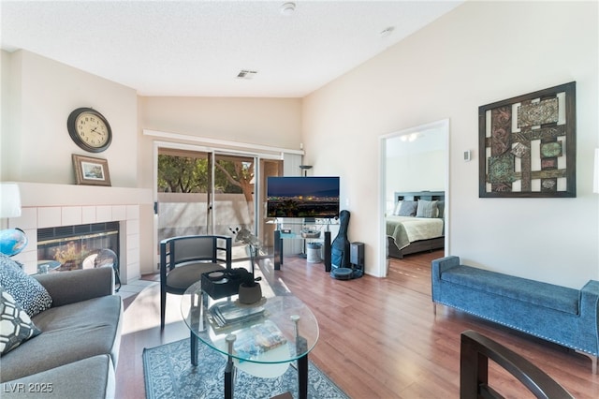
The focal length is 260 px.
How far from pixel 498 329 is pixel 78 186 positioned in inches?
180

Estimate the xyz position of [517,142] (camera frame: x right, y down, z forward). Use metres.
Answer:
(2.11, -0.55, 2.53)

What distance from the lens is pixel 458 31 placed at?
9.71 ft

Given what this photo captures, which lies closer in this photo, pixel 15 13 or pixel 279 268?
pixel 15 13

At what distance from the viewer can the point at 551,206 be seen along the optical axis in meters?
2.33

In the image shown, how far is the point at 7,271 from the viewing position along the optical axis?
1562 millimetres

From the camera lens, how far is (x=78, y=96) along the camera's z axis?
3080mm

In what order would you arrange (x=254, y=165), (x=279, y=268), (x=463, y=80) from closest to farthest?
(x=463, y=80) < (x=279, y=268) < (x=254, y=165)

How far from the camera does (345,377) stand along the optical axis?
1773 millimetres

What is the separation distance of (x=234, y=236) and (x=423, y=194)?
4713mm

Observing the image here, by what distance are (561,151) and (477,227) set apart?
3.20 feet

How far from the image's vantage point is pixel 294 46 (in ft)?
10.3

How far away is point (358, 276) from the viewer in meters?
3.94

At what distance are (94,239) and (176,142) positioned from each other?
1.76m

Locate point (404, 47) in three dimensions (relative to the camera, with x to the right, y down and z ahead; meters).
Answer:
(1.43, -2.07, 3.55)

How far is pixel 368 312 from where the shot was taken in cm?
276

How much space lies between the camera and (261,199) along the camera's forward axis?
519cm

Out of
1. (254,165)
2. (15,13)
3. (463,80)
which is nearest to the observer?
(15,13)

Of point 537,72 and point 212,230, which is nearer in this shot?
point 537,72

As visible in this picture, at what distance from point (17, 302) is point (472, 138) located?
3989 millimetres

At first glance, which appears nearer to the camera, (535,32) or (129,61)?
(535,32)

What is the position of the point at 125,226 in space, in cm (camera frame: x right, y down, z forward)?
(-235, 36, 353)

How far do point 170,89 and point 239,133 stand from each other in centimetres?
131
